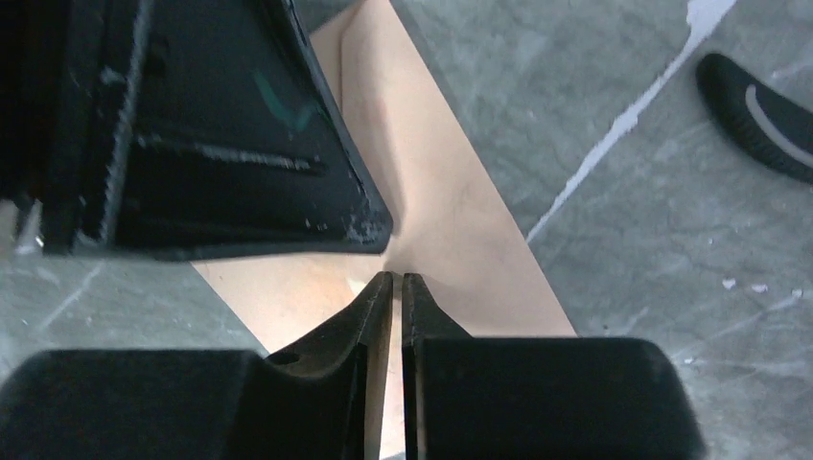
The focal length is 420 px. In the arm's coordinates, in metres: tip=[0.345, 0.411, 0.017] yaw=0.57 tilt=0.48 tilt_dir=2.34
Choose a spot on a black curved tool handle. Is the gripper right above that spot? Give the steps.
Black curved tool handle: at (763, 120)
Where the gripper would land: (399, 274)
Gap right in the image ≈ 0.103 m
Gap up in the image ≈ 0.057 m
Image right, in the arm's axes = (cos(yaw), sin(yaw)) = (cos(0.57), sin(0.57)) = (0.842, 0.540)
Image up, in the arm's axes = (-sin(yaw), cos(yaw)) = (-0.540, 0.842)
Move = gap right × image right + gap up × image up = 0.103 × (0.842, 0.540) + 0.057 × (-0.540, 0.842) = (0.056, 0.104) m
New position = tip + move = (0.345, 0.411) + (0.056, 0.104) = (0.401, 0.515) m
Length of the move = √(0.056² + 0.104²) = 0.118 m
Lined up (within 0.02 m)? 0.118 ≥ 0.02, so no
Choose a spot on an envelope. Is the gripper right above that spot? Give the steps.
Envelope: at (458, 241)
Where the gripper would land: (399, 274)
Gap right in the image ≈ 0.021 m
Gap up in the image ≈ 0.014 m
Image right, in the arm's axes = (cos(yaw), sin(yaw)) = (cos(0.57), sin(0.57)) = (0.842, 0.540)
Image up, in the arm's axes = (-sin(yaw), cos(yaw)) = (-0.540, 0.842)
Move = gap right × image right + gap up × image up = 0.021 × (0.842, 0.540) + 0.014 × (-0.540, 0.842) = (0.010, 0.023) m
New position = tip + move = (0.345, 0.411) + (0.010, 0.023) = (0.355, 0.434) m
Length of the move = √(0.010² + 0.023²) = 0.025 m
Lined up (within 0.02 m)? 0.025 ≥ 0.02, so no
